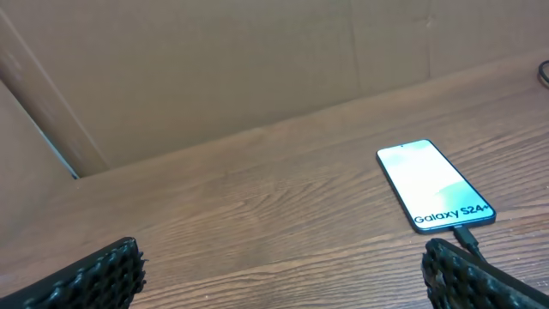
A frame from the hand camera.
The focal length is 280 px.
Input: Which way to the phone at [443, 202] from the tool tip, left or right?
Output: right
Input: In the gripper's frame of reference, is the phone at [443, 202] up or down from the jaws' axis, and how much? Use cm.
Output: 10.3 down
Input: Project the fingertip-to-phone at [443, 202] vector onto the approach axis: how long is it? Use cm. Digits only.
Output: 17.2
